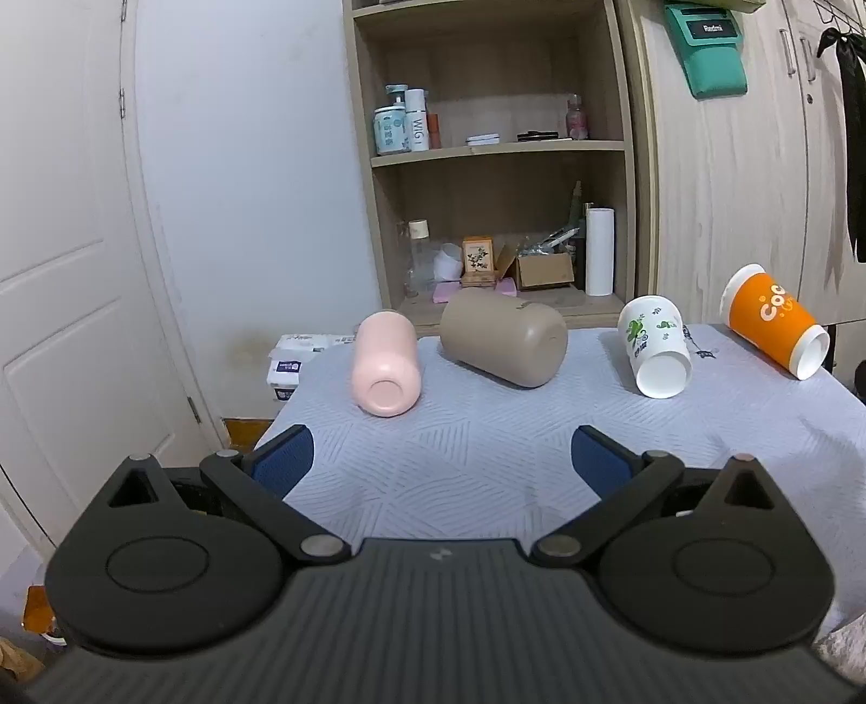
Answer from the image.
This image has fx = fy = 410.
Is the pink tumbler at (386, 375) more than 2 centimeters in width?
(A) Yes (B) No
A
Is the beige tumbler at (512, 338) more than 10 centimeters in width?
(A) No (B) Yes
A
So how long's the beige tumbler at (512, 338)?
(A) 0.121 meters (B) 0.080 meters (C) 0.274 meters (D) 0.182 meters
A
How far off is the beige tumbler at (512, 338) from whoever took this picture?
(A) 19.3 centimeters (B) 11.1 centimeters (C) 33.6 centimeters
C
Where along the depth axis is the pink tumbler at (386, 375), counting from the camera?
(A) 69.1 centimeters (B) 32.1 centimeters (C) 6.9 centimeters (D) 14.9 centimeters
B
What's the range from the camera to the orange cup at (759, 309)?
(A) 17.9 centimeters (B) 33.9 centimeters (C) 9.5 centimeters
B
